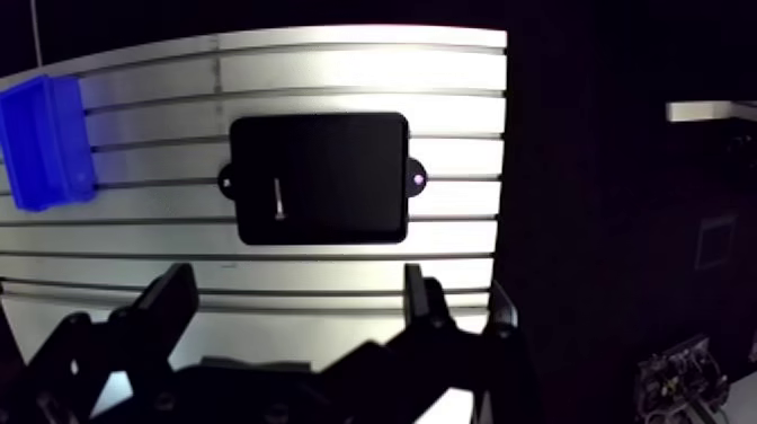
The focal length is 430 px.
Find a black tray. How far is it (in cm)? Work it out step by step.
Location: (338, 169)
Endpoints: (320, 114), (322, 244)
Apparent size = √((322 − 320)² + (244 − 114)²) = 130 px
Actual size ≈ 15.0 cm
Distance from the camera = focal length × actual size / apparent size = 430 × 15.0 / 130 = 49.6 cm
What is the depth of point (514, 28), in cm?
129.9
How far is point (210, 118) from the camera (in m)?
0.466
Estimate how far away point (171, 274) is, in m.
0.150
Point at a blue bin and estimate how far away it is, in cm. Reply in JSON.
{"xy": [43, 141], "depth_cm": 45.8}
